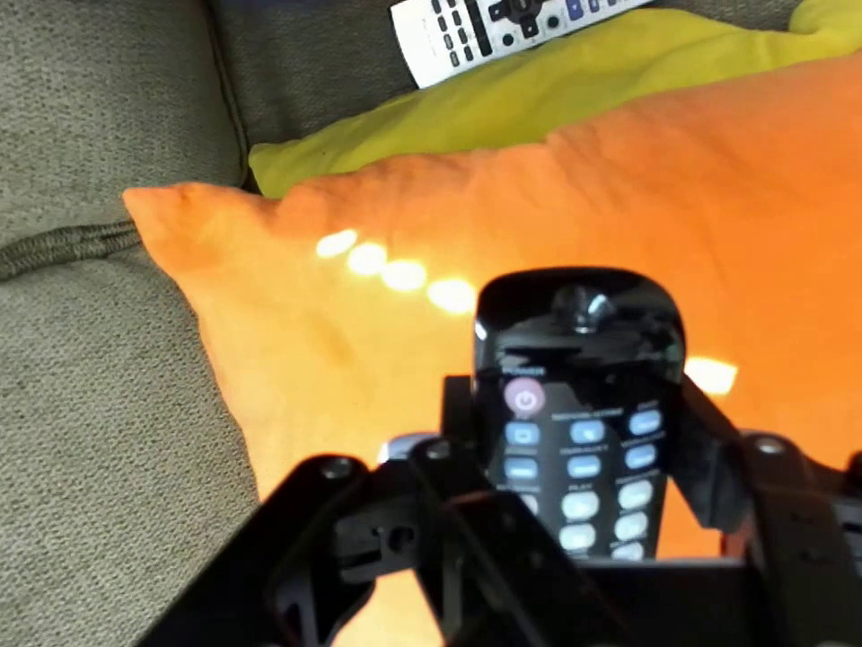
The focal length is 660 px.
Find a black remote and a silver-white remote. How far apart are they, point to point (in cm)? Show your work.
Black remote: at (577, 329), depth ≈ 14.5 cm
Silver-white remote: at (458, 34), depth ≈ 38.5 cm
Difference across the image ≈ 17.3 cm
Depth difference = 38.5 − 14.5 = 24.0 cm
Total distance = √(difference across the image² + depth difference²) = √(17.3² + 24.0²) = 29.6 cm
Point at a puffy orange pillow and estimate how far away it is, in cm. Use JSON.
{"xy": [801, 190], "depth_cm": 22.9}
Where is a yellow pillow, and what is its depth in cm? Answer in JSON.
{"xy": [657, 50], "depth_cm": 36.6}
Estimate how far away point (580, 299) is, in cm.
14.9
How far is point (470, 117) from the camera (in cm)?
35.5
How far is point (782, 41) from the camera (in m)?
0.33
